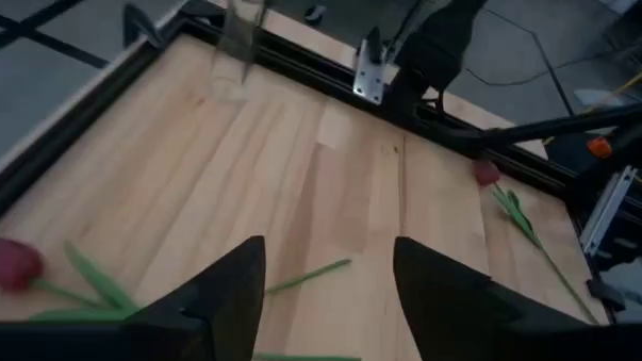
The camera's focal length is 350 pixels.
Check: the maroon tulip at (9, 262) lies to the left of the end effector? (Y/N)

Y

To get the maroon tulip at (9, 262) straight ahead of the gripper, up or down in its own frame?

down

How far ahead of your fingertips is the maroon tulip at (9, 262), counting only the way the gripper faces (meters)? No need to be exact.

approximately 0.13 meters

